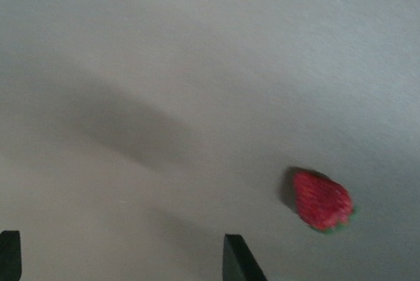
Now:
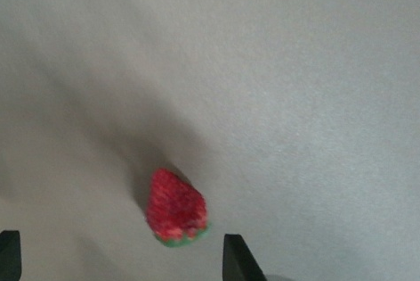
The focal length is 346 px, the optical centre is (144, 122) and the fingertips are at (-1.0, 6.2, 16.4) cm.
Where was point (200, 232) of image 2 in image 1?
[352, 216]
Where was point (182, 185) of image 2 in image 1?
[326, 184]
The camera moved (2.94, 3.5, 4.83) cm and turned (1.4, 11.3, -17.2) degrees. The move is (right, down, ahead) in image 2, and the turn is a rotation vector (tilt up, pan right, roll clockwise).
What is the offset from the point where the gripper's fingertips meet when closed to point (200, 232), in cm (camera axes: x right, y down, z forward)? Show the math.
Same point in image 1: (352, 216)
Lens distortion: small
Corrected for the turn = (352, 216) rotated by (-1.4, -11.3, 17.2) degrees = (236, 260)
Disparity in x = 236 − 200 = 36 px
Pixels from centre = 236 − 144 = 92 px
Depth = (focal length × move right − pixels from centre × move ahead) / disparity = (346 × 2.94 − 92 × 4.83) / 36 = (1017.24 − 444.36) / 36 = 572.88 / 36 = 15.9 cm
Right of the camera = (x − centre x) × depth / focal length = (200 − 144) × 15.9 / 346 = 2.6 cm
Down from the camera = (y − centre y) × depth / focal length = (232 − 122) × 15.9 / 346 = 5.1 cm
Offset = (right, down, depth) − fingertips = (2.6, 5.1, 15.9) − (-1.0, 6.2, 16.4) = (3.6, -1.1, -0.5) cm
Between the fingers? maybe
